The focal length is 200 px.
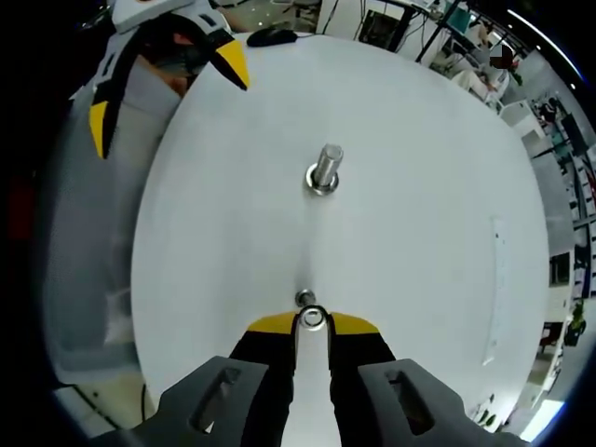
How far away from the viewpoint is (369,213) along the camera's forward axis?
21.6cm

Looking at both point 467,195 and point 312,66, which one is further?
point 312,66

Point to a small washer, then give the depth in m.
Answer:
[314, 319], 0.126 m

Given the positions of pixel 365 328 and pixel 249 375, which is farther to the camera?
pixel 365 328

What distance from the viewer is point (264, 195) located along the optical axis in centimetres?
20.8

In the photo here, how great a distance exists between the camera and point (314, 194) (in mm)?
213

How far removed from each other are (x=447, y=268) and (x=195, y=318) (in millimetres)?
316

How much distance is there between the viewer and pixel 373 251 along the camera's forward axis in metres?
0.21

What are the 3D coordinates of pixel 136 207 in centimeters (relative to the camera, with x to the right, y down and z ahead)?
(-23.0, -2.8, 19.6)

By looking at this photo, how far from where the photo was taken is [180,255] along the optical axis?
18.4 cm

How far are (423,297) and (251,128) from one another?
0.30 meters

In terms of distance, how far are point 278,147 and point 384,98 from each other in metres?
0.21

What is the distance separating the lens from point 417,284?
8.05 inches

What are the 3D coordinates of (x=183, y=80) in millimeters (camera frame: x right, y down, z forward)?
(-211, -257, 222)

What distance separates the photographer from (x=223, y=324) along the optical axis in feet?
0.57

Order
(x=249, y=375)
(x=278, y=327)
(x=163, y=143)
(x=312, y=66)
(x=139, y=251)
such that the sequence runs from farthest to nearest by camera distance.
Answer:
(x=312, y=66) → (x=163, y=143) → (x=139, y=251) → (x=278, y=327) → (x=249, y=375)

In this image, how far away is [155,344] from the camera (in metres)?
0.16

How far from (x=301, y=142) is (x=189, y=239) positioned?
17.2cm
